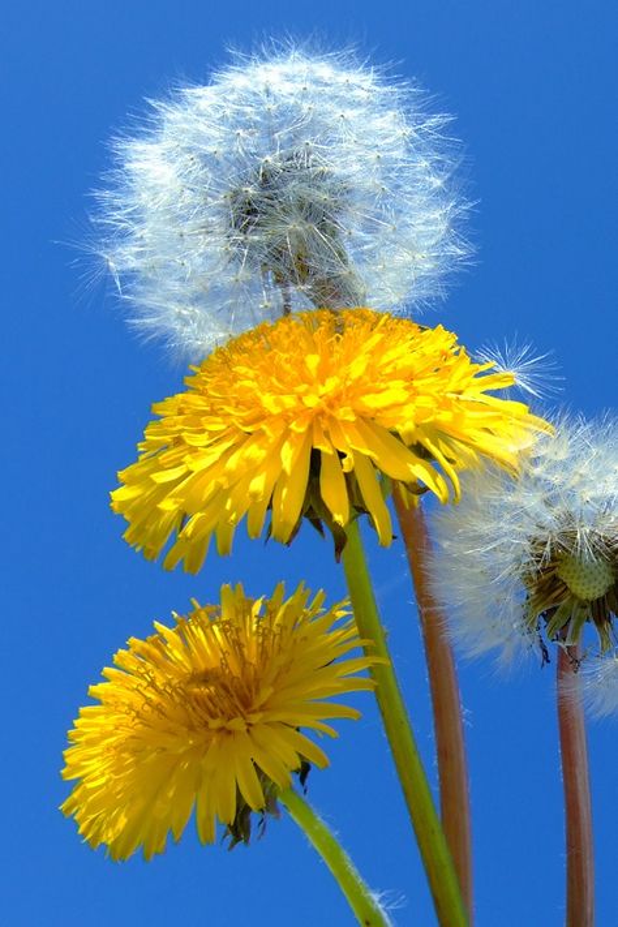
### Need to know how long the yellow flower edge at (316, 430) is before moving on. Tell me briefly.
Roughly 4.3 cm at its longest.

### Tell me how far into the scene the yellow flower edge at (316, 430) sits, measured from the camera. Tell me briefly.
20.4 cm from the camera.

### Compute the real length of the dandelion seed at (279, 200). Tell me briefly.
Looks like 4.7 cm.

